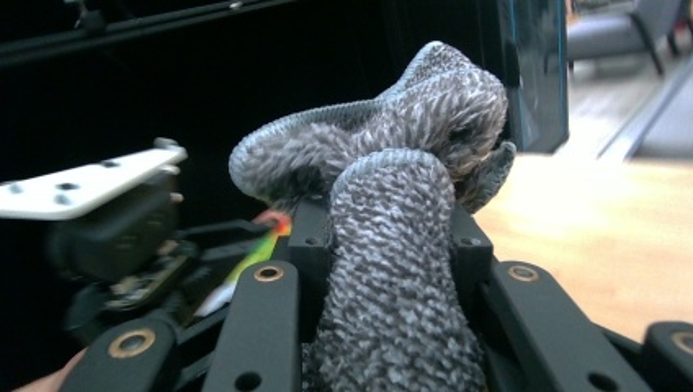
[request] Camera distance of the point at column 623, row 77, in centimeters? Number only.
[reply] 261.4
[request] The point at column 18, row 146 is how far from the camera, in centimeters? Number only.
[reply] 81.0
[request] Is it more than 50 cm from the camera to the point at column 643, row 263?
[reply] No.
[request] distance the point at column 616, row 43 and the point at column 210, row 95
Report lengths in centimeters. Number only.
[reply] 280.3
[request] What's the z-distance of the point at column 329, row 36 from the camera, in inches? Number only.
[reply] 48.9
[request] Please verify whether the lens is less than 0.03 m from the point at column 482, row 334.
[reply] No.
